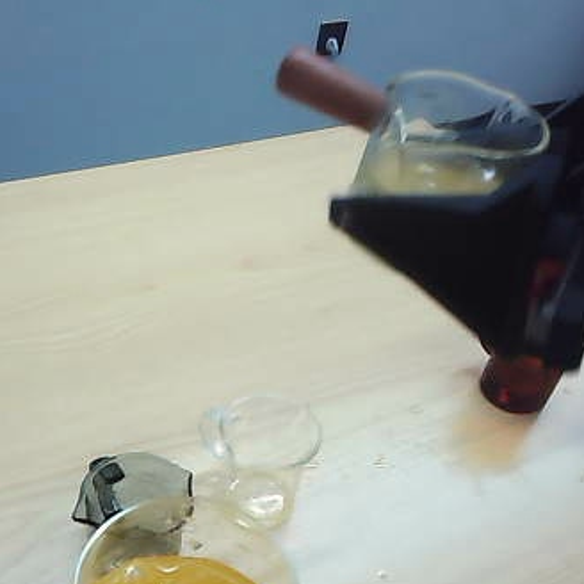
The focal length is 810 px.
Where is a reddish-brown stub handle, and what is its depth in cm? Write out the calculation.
Position in the image: (308, 77)
Edges: (282, 64), (384, 115)
Span in pixels = sqrt((384 - 282)^2 + (115 - 64)^2) = 114 px
Physical span ≈ 4.7 cm
Depth = focal length * physical span / span in pixels = 810 * 4.7 / 114 = 33.4 cm
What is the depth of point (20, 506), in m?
0.48
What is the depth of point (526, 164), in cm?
26.5
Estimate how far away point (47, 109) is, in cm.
195.0
